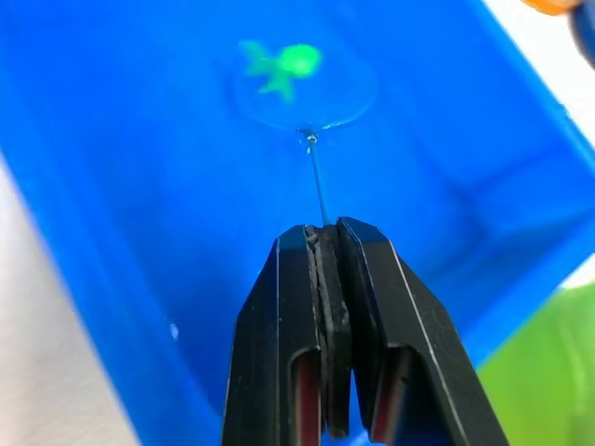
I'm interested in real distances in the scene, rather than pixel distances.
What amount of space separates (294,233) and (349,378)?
0.105 feet

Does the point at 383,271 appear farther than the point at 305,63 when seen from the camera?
No

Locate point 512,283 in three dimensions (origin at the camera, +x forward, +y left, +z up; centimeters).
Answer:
(13.7, -8.2, -2.4)

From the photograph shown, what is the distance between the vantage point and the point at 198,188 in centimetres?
16.9

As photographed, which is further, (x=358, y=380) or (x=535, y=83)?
(x=535, y=83)

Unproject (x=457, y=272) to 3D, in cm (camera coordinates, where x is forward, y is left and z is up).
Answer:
(18.5, -8.2, -2.7)

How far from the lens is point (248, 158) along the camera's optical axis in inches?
7.08

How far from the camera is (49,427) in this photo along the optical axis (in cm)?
13.8

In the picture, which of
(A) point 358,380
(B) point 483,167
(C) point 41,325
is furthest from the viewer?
(B) point 483,167

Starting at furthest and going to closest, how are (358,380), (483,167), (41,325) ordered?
1. (483,167)
2. (41,325)
3. (358,380)

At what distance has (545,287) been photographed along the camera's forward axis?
13.6 cm

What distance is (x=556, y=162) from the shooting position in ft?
0.551

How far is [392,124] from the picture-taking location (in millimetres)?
209

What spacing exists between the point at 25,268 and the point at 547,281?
0.208 metres

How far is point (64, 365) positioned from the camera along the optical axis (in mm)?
144

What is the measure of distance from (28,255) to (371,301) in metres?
0.151

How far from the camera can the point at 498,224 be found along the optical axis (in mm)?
200

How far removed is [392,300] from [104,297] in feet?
0.285

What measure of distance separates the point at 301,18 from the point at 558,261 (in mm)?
181

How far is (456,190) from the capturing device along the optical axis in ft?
0.683

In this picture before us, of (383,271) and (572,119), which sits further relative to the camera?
(572,119)

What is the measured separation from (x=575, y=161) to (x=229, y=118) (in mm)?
163

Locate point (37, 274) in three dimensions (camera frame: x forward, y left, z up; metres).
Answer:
(0.149, 0.107, -0.023)
